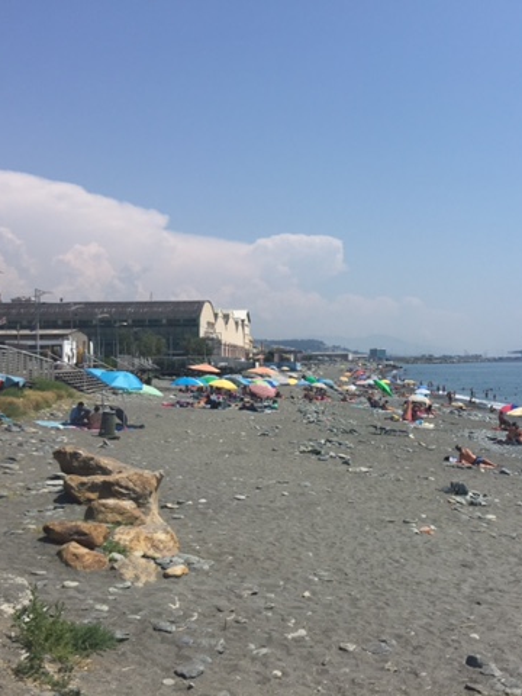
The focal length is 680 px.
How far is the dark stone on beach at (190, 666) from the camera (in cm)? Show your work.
Opposite edges: (176, 675), (210, 659)
Actual span: about 34.0 cm
Apparent span = sqrt((210 - 176)^2 + (675 - 659)^2) = 38 px
Depth = focal length * actual span / apparent span = 680 * 34.0 / 38 = 608.4 cm
